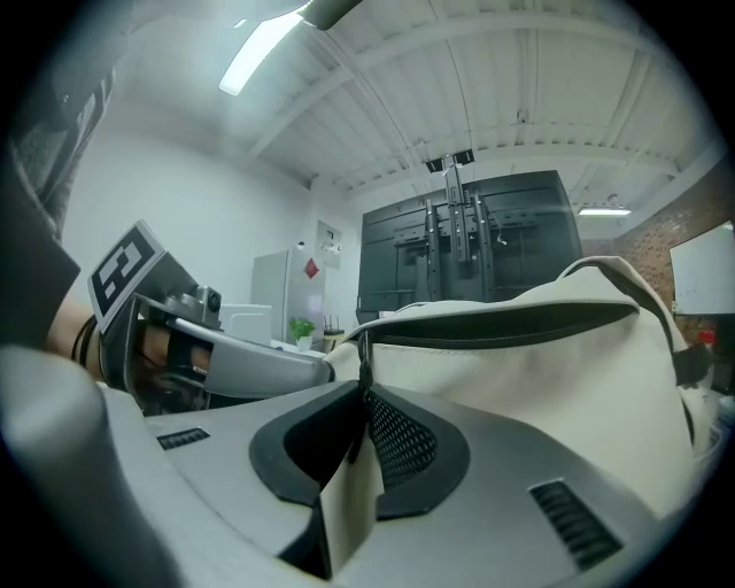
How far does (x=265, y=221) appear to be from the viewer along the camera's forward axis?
1766 mm

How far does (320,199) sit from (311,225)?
46.0 cm

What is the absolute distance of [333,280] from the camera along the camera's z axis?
2458 millimetres

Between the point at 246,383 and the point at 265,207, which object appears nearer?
the point at 246,383

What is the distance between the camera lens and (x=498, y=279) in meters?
0.65

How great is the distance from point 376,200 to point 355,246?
3.160 feet

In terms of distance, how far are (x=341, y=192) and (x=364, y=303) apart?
7.807 ft

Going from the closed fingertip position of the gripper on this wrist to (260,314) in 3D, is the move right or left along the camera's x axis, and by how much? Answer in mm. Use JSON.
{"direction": "left", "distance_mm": 580}

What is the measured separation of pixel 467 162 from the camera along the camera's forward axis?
2.399ft

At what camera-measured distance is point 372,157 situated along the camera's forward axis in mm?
1967

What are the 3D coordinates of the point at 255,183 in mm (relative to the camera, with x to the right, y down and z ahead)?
(-1317, -1304, 1616)

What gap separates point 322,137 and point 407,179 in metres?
1.25

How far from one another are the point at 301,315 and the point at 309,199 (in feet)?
5.82

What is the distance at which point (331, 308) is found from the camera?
7.878ft

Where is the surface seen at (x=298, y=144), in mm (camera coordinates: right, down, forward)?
(-857, -1842, 1644)

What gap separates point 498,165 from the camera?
5.718ft

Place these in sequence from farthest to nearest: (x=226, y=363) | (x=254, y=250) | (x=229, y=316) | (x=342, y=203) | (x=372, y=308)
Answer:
(x=342, y=203) → (x=254, y=250) → (x=372, y=308) → (x=229, y=316) → (x=226, y=363)

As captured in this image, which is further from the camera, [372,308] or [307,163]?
[307,163]

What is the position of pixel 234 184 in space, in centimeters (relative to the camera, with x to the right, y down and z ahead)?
(-144.5, -119.7, 141.8)

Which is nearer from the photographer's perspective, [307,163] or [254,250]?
[254,250]

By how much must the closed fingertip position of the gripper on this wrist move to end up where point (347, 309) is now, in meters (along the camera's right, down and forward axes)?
(-0.314, 0.181, 2.563)

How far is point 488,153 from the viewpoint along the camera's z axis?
60.68 inches

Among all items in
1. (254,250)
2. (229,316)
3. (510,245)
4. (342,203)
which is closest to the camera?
(510,245)

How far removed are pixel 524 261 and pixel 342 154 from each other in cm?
236.2

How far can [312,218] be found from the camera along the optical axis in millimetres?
2194

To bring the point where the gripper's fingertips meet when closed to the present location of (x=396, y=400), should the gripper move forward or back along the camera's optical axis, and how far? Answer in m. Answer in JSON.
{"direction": "back", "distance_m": 0.022}

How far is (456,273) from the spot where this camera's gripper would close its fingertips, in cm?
76.2
